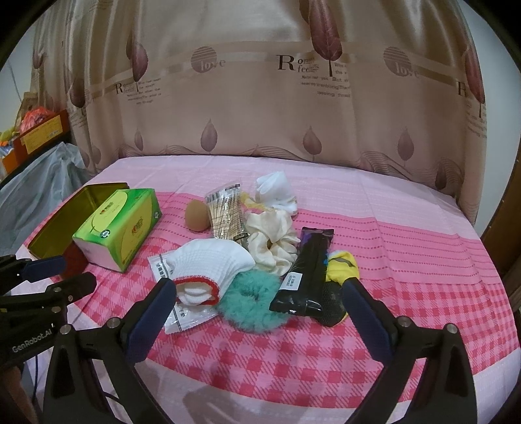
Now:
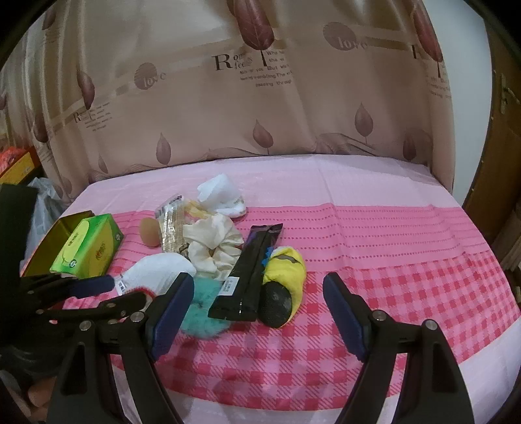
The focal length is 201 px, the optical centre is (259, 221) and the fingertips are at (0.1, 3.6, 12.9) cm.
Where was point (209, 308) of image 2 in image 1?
[270, 301]
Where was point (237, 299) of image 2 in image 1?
[301, 294]
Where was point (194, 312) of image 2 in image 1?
[251, 304]
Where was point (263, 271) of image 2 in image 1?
[326, 271]
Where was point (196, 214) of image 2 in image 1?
[251, 206]
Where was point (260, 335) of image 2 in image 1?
[313, 333]
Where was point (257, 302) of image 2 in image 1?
[318, 299]
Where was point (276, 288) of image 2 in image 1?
[334, 288]
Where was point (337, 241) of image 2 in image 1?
[381, 253]
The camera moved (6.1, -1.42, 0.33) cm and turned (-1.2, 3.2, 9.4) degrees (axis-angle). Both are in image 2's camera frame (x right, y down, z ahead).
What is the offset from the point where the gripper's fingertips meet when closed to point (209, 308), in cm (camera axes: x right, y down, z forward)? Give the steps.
In image 1: (270, 301)
Lens distortion: too large to triangulate
Estimated depth ≈ 18.1 cm
Right of the camera ≈ -5.0 cm
Down from the camera ≈ 8.6 cm
Offset = (right, down, depth) − fingertips = (-5.0, 8.6, 18.1) − (0.1, 3.6, 12.9) = (-5.1, 5.0, 5.2) cm
Is that point where the fingertips would close? no
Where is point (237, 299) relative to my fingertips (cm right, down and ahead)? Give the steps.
In image 1: (301, 294)
Lens distortion: too large to triangulate
Estimated depth ≈ 17.6 cm
Right of the camera ≈ -2.1 cm
Down from the camera ≈ 7.2 cm
Offset = (right, down, depth) − fingertips = (-2.1, 7.2, 17.6) − (0.1, 3.6, 12.9) = (-2.2, 3.6, 4.7) cm
Is that point where the fingertips would close? no
